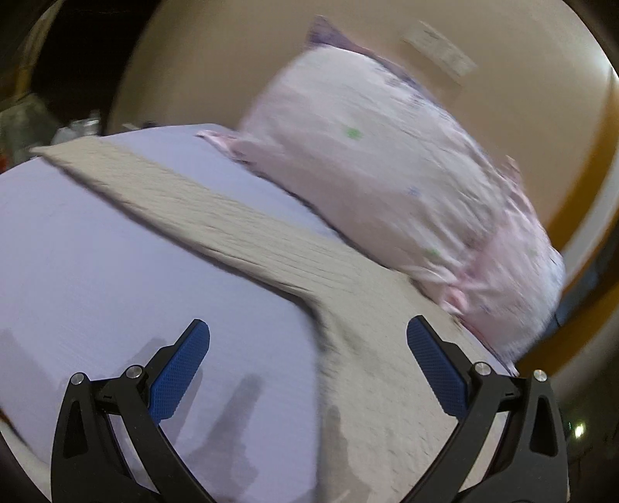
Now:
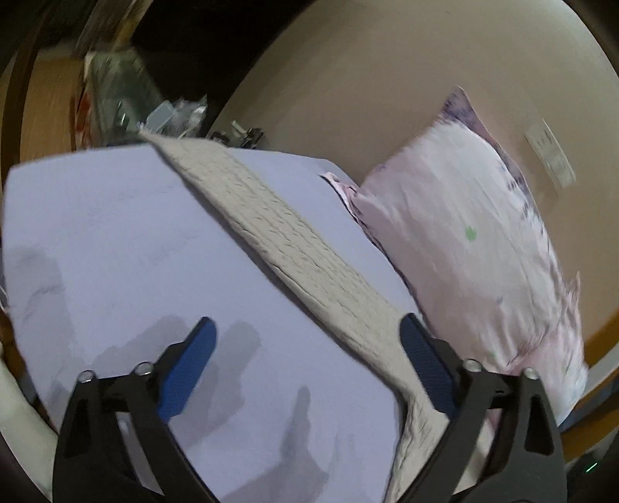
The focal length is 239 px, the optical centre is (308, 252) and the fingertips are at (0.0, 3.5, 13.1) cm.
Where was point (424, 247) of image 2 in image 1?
[307, 161]
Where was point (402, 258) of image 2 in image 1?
[290, 180]
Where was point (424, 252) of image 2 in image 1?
[309, 165]
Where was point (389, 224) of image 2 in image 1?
[267, 153]
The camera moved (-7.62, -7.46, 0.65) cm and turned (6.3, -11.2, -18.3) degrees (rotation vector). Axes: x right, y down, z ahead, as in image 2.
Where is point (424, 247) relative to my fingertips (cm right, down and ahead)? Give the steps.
In image 1: (307, 161)
Lens distortion: too large to triangulate
Depth ≈ 32.8 cm
Right of the camera ≈ 17.4 cm
Down from the camera ≈ -0.6 cm
Offset = (right, down, depth) − fingertips = (17.4, -0.6, 32.8) − (0.0, 3.5, 13.1) = (17.4, -4.1, 19.7) cm
Would the fingertips close on that exact spot? no
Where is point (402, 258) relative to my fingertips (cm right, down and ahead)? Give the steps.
In image 1: (290, 180)
Lens distortion: too large to triangulate
Depth ≈ 35.1 cm
Right of the camera ≈ 14.6 cm
Down from the camera ≈ 1.0 cm
Offset = (right, down, depth) − fingertips = (14.6, 1.0, 35.1) − (0.0, 3.5, 13.1) = (14.6, -2.5, 22.0) cm
Would the fingertips close on that exact spot? no
